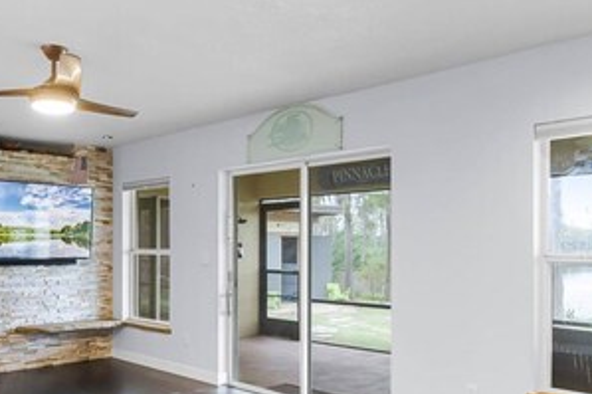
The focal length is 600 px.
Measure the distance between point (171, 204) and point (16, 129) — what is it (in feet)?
5.94

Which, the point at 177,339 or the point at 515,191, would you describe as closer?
the point at 515,191

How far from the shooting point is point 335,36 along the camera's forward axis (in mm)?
3660

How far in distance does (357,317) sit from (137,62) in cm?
321

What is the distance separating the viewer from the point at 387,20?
135 inches

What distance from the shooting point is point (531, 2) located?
3.27 metres

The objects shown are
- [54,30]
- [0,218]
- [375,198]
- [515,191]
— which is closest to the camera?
[54,30]

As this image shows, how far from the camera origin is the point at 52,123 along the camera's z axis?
591 cm

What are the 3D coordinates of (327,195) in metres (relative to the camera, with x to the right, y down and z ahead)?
(0.26, -0.01, 5.28)

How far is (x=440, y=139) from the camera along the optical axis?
4393mm

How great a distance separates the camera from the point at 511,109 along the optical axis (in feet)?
13.4

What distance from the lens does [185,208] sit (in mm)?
6365

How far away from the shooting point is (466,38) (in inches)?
148

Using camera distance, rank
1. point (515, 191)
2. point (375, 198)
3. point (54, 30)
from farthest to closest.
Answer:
point (375, 198) > point (515, 191) > point (54, 30)

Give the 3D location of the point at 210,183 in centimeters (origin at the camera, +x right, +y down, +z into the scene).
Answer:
(-89, -13, 610)

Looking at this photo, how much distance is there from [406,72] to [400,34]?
773 mm

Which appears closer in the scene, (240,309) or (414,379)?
(414,379)

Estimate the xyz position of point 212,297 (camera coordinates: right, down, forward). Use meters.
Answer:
(-0.86, 1.04, 5.99)

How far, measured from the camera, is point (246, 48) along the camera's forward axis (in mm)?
3835

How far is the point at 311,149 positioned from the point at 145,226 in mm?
2866

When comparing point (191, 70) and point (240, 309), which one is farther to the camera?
point (240, 309)

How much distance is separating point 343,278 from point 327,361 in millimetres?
1856

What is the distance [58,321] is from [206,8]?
4.80 metres
